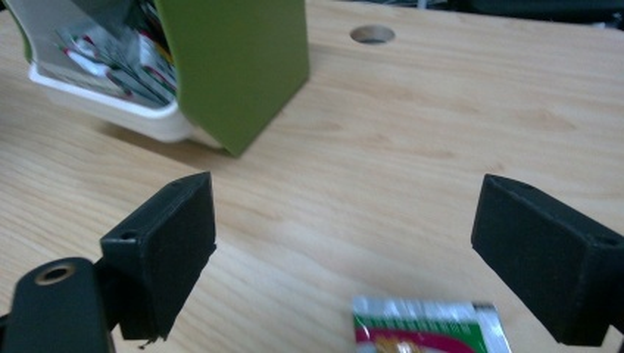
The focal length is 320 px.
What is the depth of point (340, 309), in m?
0.160
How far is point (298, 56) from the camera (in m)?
0.268
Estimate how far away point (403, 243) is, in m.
0.182
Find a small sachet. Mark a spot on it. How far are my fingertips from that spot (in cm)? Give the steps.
Where the fingertips would meet: pixel (336, 194), depth ~ 11.2 cm
Small sachet: pixel (427, 330), depth ~ 14.4 cm
Forward = object depth - fingertip depth = 14.4 - 11.2 = 3.2 cm
Right of the fingertips ~ 4.4 cm
Down from the fingertips ~ 6.3 cm
Distance = sqrt(forward**2 + right**2 + down**2) = sqrt(3.2**2 + 4.4**2 + 6.3**2) = 8.3 cm
